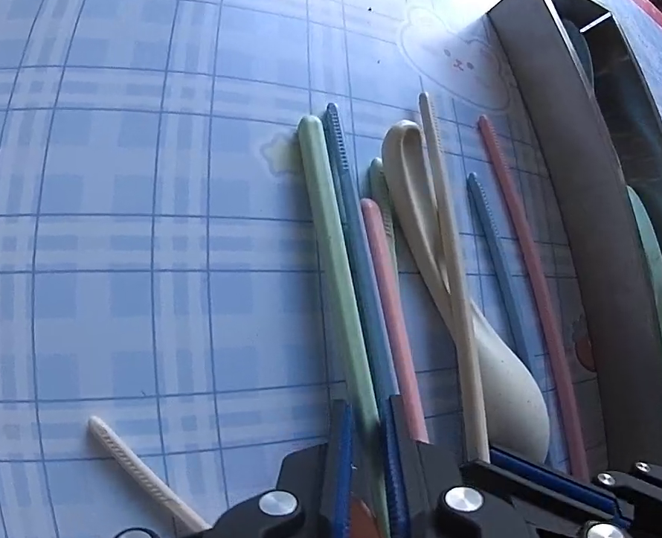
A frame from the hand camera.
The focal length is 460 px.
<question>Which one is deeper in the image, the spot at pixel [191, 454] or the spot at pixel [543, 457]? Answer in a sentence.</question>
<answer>In terms of distance to the camera, between the spot at pixel [543, 457] and the spot at pixel [191, 454] the larger belongs to the spot at pixel [543, 457].</answer>
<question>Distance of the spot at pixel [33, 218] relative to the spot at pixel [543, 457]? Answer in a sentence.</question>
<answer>The spot at pixel [543, 457] and the spot at pixel [33, 218] sit about 19.3 cm from each other.</answer>
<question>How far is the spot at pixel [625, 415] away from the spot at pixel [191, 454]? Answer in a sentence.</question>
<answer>As the crow flies, the spot at pixel [625, 415] to the spot at pixel [191, 454] is 19.3 cm.</answer>
